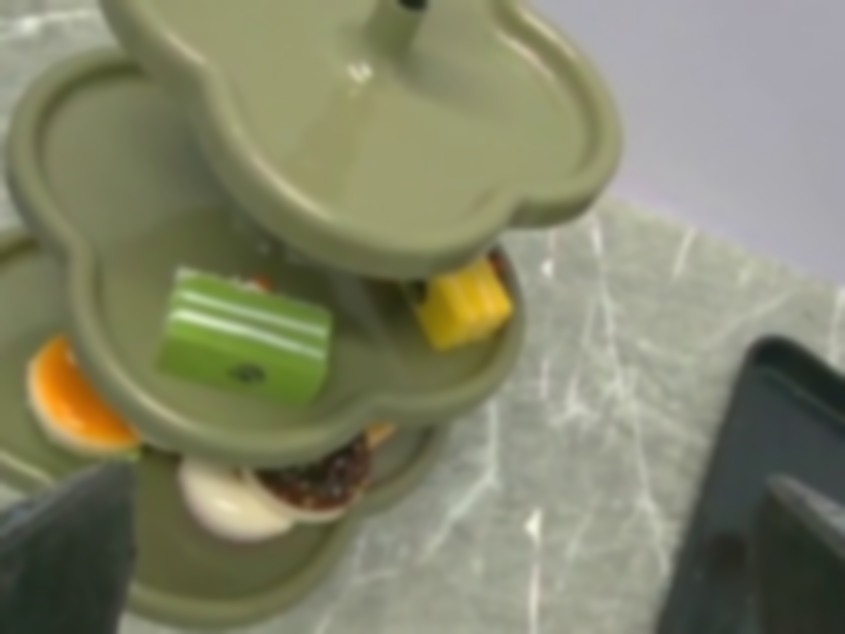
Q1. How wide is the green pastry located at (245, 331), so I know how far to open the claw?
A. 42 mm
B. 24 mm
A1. A

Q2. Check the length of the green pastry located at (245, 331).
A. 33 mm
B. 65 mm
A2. B

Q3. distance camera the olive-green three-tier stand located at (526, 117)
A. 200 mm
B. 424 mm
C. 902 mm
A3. B

